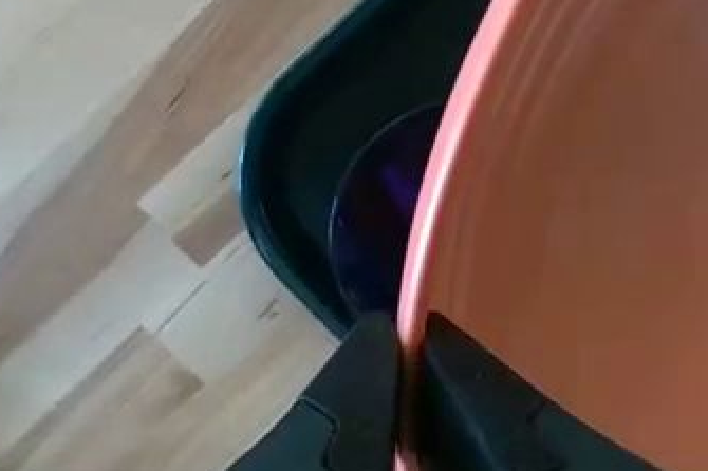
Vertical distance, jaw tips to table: 23.5 centimetres
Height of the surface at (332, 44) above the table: 1.8 centimetres
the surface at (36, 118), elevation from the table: 0.0 centimetres
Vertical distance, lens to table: 33.9 centimetres
